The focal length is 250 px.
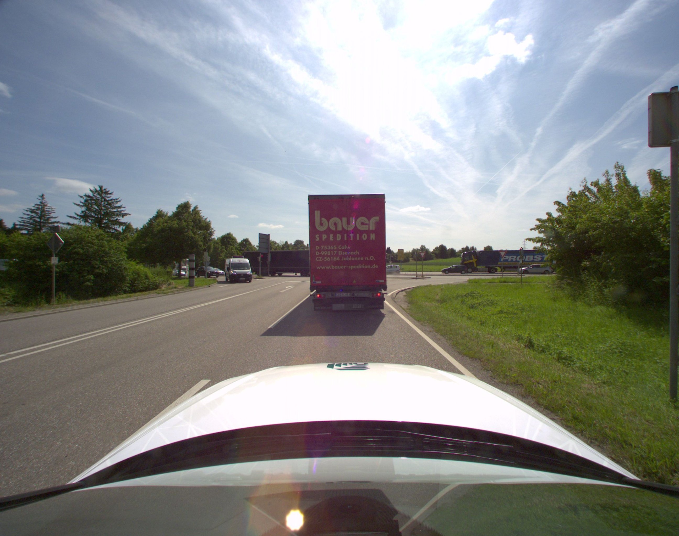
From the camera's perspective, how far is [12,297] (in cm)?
1272

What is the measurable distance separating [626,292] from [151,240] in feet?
135

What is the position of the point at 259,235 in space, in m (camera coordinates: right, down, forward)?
(-12.39, -4.48, 37.13)

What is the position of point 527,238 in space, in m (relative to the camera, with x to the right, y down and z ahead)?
(10.39, -1.57, 14.43)

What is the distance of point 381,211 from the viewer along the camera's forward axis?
320 inches

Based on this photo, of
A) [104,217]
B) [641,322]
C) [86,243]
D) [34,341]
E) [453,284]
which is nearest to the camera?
[34,341]

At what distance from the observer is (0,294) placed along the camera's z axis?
1267 centimetres

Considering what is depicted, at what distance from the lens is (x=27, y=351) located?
4770 millimetres

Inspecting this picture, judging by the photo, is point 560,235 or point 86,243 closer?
point 560,235

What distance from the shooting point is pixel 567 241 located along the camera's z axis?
11.8m

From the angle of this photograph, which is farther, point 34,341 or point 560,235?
point 560,235

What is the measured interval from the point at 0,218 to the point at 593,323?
7717cm

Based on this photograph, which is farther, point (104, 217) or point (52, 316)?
point (104, 217)

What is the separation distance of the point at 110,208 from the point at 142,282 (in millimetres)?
47614

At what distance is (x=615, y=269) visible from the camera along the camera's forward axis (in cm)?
883

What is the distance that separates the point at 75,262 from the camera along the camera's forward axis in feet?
49.6

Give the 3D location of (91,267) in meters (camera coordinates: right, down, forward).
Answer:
(-15.14, 0.04, 15.20)

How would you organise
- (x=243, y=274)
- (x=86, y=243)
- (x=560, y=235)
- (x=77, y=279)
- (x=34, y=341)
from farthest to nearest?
(x=243, y=274)
(x=86, y=243)
(x=77, y=279)
(x=560, y=235)
(x=34, y=341)

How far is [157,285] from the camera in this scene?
19.8m

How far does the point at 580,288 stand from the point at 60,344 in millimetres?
16227

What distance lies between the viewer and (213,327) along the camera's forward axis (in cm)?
654

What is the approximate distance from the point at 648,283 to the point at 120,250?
26.5 metres

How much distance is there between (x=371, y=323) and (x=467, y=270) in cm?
4103
